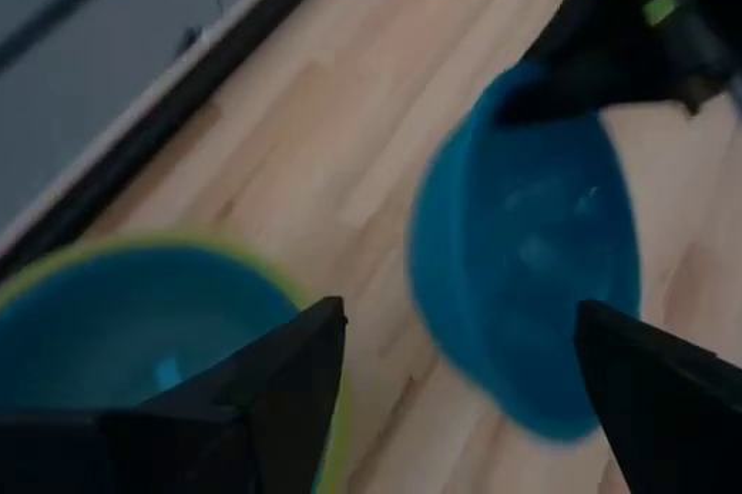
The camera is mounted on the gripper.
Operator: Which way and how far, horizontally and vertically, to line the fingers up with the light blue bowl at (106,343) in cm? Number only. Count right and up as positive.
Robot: [-19.7, -8.9]
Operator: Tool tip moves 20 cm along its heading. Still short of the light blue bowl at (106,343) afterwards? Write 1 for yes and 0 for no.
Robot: 0
